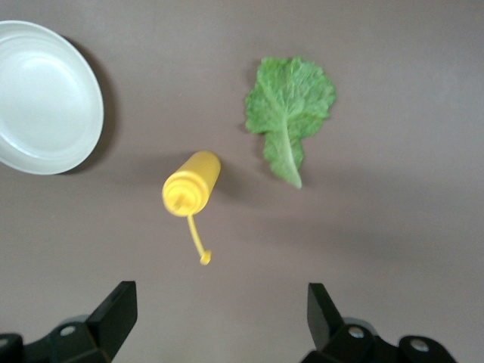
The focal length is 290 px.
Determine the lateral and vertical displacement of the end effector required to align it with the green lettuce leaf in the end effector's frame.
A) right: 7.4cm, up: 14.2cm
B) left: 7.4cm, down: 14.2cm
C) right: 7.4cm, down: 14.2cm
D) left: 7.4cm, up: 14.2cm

A)

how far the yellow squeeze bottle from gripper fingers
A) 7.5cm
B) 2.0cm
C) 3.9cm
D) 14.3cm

D)

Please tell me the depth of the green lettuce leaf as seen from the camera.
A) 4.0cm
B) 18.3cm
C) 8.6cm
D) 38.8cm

D)

